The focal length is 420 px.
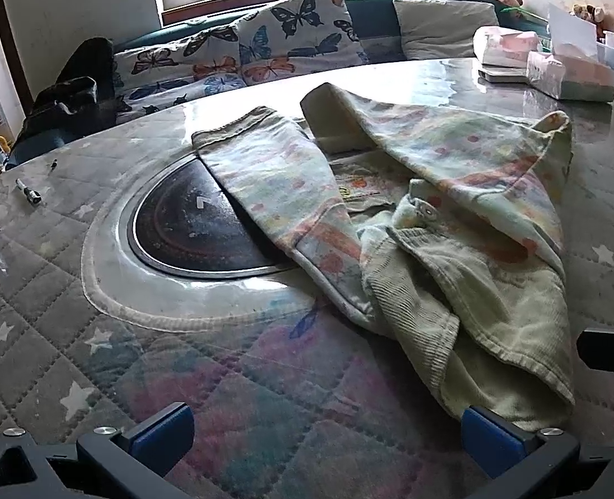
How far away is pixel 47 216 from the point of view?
0.393 metres

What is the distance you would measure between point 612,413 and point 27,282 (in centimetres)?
42.4

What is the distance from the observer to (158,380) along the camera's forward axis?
0.674 ft

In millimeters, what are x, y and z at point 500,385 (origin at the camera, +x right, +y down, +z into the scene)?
(88, 60, 168)

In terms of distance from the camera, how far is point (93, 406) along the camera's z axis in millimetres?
196

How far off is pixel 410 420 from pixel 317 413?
43mm

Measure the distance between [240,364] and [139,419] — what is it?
61 millimetres

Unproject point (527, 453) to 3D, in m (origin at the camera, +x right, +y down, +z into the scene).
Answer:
(0.055, 0.049, 0.084)

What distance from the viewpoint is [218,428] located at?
0.586 ft

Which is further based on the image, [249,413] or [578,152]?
[578,152]

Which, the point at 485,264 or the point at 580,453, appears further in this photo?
the point at 485,264

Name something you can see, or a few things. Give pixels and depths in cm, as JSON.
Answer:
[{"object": "round quilted table", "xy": [46, 339], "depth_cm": 24.3}, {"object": "pen", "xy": [28, 191], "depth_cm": 44.3}, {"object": "dark round hotplate", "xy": [192, 232], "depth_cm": 32.0}]

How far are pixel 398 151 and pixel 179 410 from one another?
0.259m

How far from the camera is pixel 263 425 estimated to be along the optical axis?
0.177 m

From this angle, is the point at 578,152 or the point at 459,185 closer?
the point at 459,185

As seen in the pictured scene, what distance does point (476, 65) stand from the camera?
2.113 ft

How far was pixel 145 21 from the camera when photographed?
1.781 meters

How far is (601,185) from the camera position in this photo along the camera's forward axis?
30.4cm
